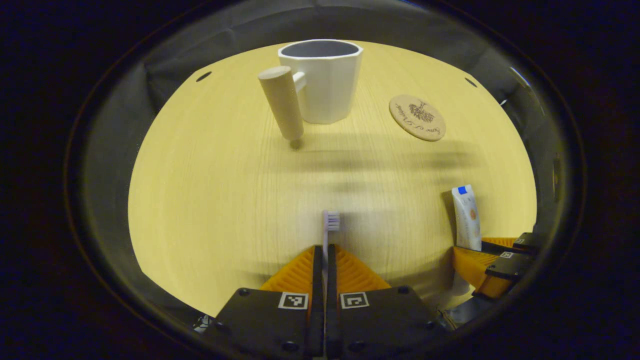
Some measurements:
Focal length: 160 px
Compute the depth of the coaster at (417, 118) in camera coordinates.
About 0.170m.

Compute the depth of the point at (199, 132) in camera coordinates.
About 0.189m.

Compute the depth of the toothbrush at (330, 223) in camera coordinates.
About 0.134m.

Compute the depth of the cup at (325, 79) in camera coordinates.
About 0.110m.

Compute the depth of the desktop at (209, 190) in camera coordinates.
About 0.159m.

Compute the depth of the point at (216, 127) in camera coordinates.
About 0.188m.

